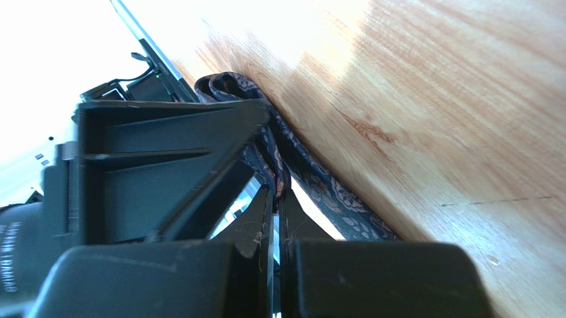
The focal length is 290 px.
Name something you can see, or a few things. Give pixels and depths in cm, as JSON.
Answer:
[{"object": "table", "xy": [279, 40], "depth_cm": 11.3}]

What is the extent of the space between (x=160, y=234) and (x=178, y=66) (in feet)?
0.99

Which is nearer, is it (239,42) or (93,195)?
(93,195)

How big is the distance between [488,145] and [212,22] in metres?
0.15

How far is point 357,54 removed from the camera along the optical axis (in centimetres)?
8.1

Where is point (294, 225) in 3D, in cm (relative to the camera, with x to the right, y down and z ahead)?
(0.5, 2.1, 9.0)

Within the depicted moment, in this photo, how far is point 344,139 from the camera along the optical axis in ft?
0.38

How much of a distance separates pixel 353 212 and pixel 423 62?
0.09m

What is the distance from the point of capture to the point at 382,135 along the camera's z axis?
92 millimetres

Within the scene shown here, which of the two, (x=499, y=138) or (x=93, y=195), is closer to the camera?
(x=499, y=138)

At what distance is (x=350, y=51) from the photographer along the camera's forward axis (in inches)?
3.25

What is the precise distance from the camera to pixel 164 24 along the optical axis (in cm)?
28.9

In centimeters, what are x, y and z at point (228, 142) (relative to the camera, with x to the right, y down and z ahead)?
(-2.4, -0.7, 13.2)

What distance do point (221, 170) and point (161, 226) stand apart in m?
0.03

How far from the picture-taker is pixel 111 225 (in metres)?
0.11

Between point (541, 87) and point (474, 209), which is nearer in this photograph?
point (541, 87)

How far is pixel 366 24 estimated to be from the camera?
0.07 meters

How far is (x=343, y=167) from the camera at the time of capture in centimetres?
13.1
